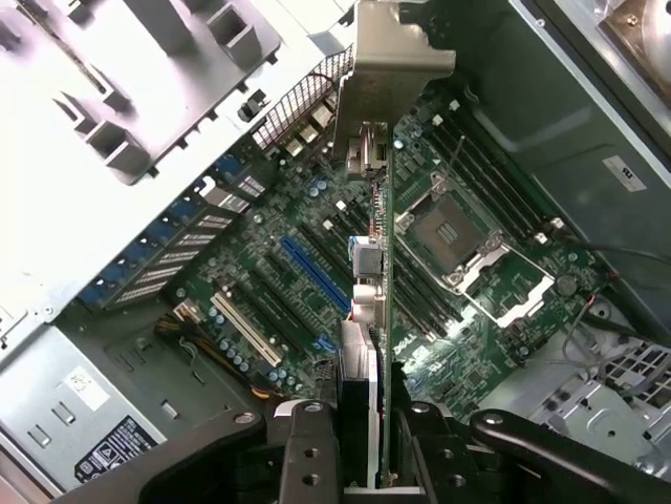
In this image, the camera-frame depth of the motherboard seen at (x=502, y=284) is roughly 391 millimetres.
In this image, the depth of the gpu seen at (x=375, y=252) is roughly 139 millimetres.
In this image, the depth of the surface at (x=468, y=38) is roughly 306 millimetres.
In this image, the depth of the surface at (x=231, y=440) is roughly 93 millimetres.
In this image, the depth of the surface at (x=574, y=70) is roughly 238 millimetres.
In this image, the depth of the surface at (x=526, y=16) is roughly 235 millimetres.
